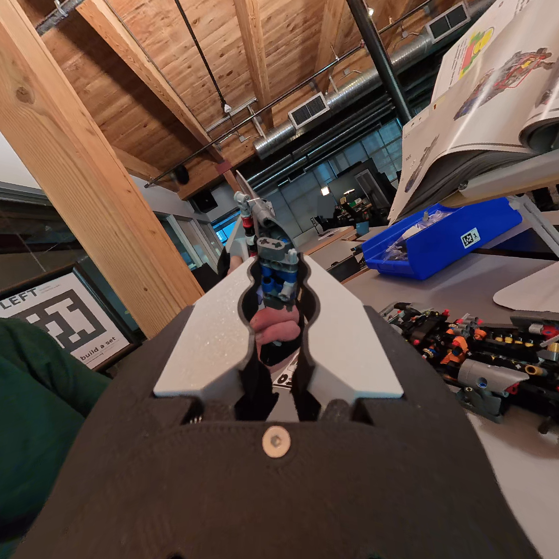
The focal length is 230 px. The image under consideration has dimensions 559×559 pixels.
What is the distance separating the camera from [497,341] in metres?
0.245

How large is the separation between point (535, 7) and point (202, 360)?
455mm

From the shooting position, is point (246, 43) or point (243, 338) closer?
point (243, 338)

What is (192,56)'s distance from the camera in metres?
2.897

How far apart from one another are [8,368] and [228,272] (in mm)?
280

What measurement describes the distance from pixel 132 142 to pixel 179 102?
1.152 m

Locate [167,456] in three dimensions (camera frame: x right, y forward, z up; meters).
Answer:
(-0.022, 0.047, -0.035)

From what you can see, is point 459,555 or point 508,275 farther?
point 508,275

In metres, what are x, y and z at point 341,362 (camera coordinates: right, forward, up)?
(0.019, 0.071, -0.025)

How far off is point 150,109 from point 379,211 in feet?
11.426

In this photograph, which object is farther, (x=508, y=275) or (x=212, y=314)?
(x=508, y=275)

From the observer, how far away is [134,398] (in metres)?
0.061

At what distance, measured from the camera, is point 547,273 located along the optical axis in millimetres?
335

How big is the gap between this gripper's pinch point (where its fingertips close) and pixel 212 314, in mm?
75

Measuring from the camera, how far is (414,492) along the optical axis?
43 mm

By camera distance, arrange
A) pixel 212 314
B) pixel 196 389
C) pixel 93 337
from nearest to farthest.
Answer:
1. pixel 196 389
2. pixel 212 314
3. pixel 93 337

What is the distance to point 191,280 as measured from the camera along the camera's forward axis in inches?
32.72

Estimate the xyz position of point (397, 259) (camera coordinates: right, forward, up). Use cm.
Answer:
(30.5, 60.6, 5.2)

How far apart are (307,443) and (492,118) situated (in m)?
0.340

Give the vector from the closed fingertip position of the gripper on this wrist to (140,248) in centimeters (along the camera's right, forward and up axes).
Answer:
(-41.1, 53.9, 7.6)

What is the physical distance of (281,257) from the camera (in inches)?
5.10

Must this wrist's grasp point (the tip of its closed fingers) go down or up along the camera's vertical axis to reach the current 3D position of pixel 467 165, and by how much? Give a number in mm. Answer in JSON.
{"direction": "up", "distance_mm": 113}

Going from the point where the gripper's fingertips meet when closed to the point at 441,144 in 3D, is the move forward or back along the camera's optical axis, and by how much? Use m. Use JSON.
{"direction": "forward", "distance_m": 0.126}

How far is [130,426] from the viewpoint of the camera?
0.181 ft

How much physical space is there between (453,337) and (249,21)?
353.6 centimetres

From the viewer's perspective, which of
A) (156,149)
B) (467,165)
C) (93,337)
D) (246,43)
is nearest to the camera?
(467,165)

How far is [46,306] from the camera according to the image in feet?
2.043
